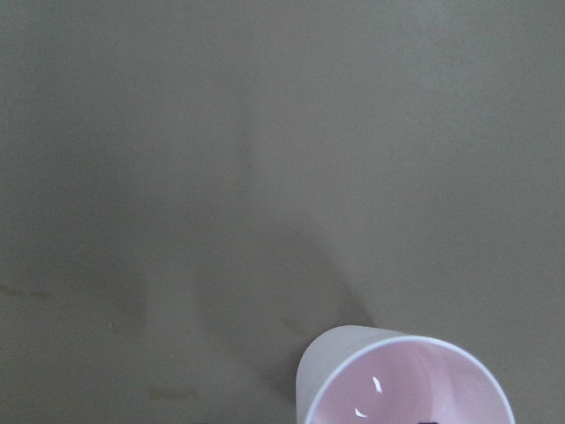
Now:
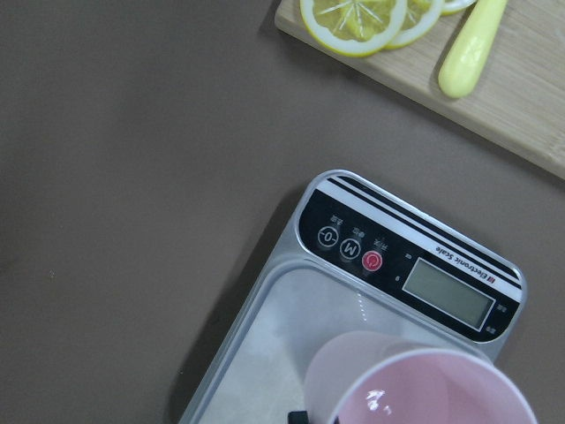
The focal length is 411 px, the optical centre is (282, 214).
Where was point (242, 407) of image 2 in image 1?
out of view
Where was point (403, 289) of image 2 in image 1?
out of view
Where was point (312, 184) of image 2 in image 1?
out of view
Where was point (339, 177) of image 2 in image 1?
out of view
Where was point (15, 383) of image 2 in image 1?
out of view
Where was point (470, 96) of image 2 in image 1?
out of view
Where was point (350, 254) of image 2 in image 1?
out of view
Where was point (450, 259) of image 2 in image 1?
out of view
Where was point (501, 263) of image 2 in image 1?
out of view
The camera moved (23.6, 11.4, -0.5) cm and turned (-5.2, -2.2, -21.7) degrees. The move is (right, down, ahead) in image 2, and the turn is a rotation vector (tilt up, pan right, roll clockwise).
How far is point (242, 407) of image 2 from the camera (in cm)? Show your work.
Same point in image 1: out of view, so can't triangulate
Depth ≈ 21.7 cm
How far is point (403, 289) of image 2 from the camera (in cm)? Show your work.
Same point in image 1: out of view, so can't triangulate
Depth ≈ 23.7 cm
